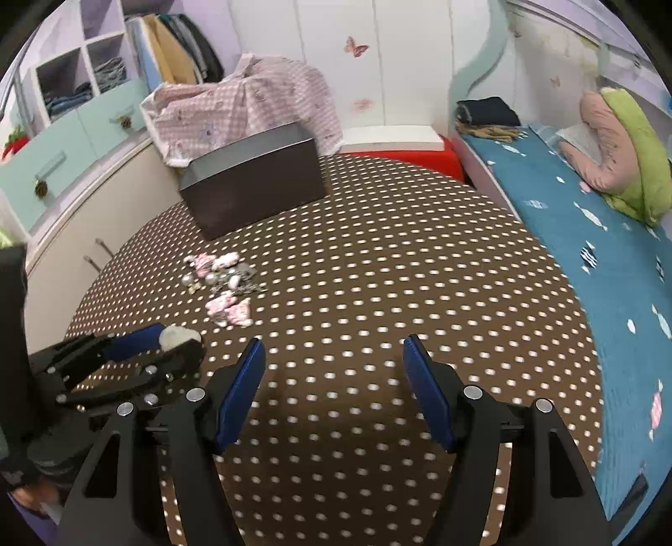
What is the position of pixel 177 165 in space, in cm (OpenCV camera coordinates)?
(-56.9, -42.2, 76.5)

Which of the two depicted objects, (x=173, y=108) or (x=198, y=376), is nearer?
(x=198, y=376)

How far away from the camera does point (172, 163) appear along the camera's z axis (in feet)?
2.47

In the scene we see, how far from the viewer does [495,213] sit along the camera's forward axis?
0.704 ft

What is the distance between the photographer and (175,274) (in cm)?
23.4

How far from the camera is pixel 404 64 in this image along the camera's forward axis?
99.1 cm

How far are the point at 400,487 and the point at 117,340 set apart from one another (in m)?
0.20

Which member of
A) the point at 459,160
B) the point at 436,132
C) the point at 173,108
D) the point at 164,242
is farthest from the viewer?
the point at 436,132

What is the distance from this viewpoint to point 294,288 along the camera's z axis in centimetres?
19.5

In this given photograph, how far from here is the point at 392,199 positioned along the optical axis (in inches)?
9.82

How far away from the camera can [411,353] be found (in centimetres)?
10.3

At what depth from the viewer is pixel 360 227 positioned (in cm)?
22.8

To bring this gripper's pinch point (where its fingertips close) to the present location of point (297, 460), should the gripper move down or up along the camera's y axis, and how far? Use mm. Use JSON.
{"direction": "down", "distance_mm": 62}

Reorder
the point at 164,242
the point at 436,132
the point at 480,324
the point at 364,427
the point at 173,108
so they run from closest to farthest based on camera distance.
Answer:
the point at 364,427, the point at 480,324, the point at 164,242, the point at 173,108, the point at 436,132

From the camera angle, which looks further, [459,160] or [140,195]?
[459,160]

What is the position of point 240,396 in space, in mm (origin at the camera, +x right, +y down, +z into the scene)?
(-32, 42, 82)

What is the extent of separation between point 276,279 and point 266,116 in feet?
2.39

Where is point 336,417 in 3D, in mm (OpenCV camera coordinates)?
(2, 76, 130)

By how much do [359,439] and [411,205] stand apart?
20.6cm

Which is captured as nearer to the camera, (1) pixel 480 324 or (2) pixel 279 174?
(1) pixel 480 324

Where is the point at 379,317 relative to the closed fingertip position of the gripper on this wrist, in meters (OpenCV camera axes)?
(0.030, -0.012, 0.038)

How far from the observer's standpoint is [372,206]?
0.807 feet

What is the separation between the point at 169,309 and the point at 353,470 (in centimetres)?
19.9

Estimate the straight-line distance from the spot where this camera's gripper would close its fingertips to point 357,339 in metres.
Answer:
0.03

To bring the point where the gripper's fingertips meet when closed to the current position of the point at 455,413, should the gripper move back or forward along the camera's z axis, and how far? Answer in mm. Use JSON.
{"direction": "back", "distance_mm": 63}

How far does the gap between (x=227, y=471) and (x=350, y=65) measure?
1.58m

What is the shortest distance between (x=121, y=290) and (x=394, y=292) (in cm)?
30.2
